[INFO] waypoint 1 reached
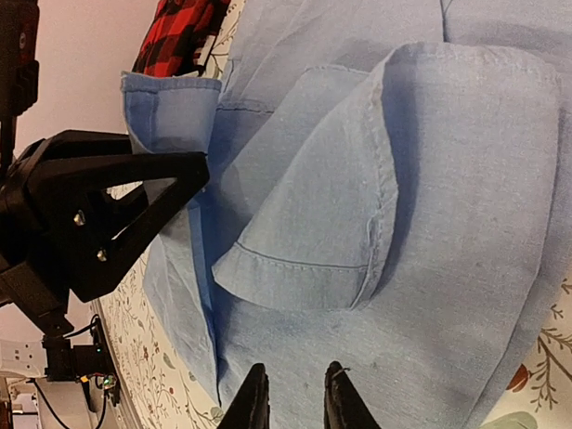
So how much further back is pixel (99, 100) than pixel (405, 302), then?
Roughly 16.6 in.
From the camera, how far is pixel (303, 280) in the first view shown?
Roughly 4.5 in.
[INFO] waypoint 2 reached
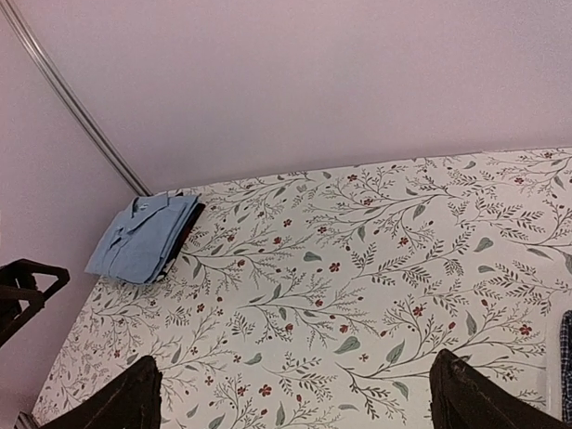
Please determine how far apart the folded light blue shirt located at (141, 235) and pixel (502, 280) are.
Roughly 26.1 in.
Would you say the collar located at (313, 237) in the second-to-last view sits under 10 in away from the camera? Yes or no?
Yes.
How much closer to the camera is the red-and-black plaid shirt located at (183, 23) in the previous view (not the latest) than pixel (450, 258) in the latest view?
3.1 in.
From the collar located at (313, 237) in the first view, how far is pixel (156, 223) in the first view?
Roughly 3.0 in.
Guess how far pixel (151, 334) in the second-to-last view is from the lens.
Roughly 12.9 in.
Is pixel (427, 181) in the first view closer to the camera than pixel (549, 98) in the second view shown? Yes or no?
Yes.
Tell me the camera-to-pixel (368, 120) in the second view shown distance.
Roughly 21.0 in.
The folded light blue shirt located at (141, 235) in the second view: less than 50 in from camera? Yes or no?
Yes.
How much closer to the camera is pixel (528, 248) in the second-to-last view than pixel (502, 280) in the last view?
9.8 in.
